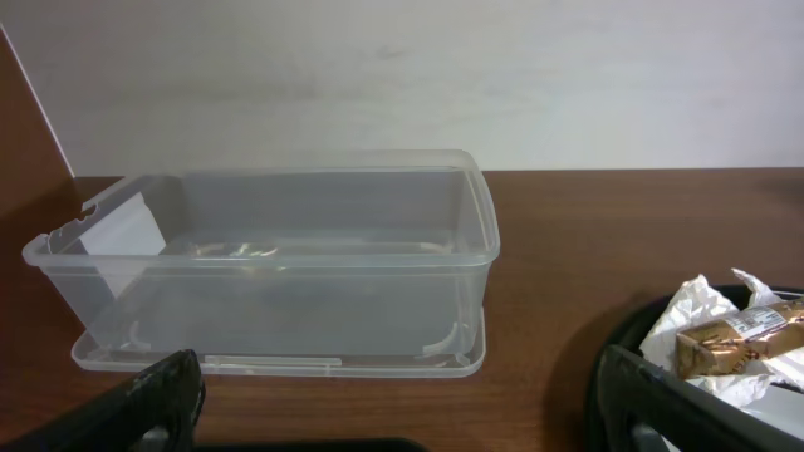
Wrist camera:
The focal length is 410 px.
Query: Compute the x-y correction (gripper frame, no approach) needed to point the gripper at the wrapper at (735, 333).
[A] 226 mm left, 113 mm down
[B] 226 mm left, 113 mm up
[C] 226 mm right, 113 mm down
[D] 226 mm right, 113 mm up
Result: [C]
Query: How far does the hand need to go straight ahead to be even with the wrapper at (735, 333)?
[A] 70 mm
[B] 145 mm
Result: [B]
